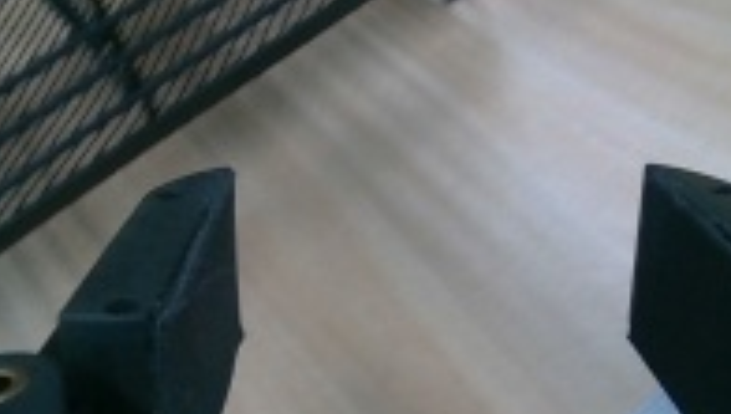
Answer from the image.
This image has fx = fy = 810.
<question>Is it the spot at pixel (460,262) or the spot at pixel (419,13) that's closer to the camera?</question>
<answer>the spot at pixel (460,262)</answer>
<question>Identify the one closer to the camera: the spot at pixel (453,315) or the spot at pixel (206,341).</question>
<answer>the spot at pixel (206,341)</answer>
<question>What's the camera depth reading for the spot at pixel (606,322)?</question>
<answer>0.159 metres</answer>
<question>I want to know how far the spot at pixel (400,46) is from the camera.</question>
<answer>0.205 metres</answer>
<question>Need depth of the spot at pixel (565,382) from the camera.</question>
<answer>0.154 metres</answer>
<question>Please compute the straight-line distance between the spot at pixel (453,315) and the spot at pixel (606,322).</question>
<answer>0.030 metres</answer>
